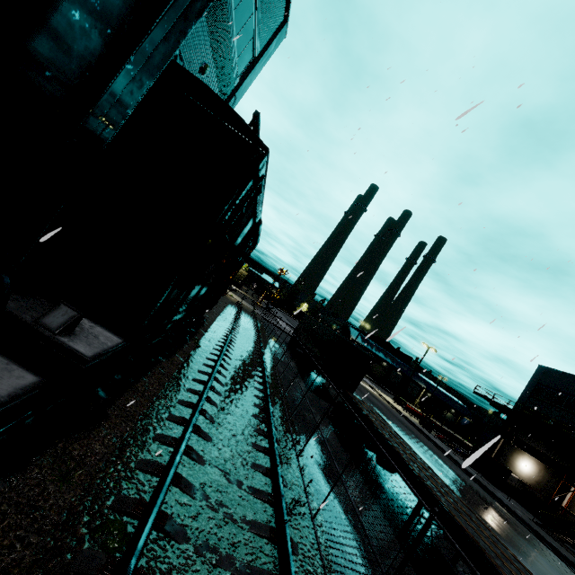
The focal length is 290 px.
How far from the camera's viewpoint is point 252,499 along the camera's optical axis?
16.8 feet

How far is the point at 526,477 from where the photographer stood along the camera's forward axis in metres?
31.2

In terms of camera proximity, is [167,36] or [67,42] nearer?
[67,42]

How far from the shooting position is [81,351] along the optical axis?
317cm

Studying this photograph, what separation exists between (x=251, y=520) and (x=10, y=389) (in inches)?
164

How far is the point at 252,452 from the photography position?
6.55m

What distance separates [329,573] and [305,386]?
13.7 m

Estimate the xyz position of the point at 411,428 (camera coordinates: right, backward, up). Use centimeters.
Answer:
(1339, -3094, -1513)

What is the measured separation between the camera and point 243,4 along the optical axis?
10.9 meters

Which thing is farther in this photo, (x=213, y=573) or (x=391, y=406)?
(x=391, y=406)

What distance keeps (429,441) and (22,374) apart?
35758 mm

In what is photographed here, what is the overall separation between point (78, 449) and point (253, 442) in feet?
13.0

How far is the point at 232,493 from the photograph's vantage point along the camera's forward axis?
195 inches

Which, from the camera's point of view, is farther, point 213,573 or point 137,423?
point 137,423

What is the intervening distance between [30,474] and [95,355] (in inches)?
60.7

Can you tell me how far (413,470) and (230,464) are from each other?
6274mm

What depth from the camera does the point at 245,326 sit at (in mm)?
22281

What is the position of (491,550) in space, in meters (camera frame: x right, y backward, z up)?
(4.67, -6.57, -6.01)

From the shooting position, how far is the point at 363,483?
995 cm

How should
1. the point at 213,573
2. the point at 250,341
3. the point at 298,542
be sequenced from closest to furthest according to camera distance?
the point at 213,573 < the point at 298,542 < the point at 250,341

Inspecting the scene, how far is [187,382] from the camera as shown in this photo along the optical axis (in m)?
7.79

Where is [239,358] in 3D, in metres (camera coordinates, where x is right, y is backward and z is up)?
(-2.15, -12.88, -3.20)

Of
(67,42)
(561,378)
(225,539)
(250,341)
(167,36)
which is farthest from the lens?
(561,378)
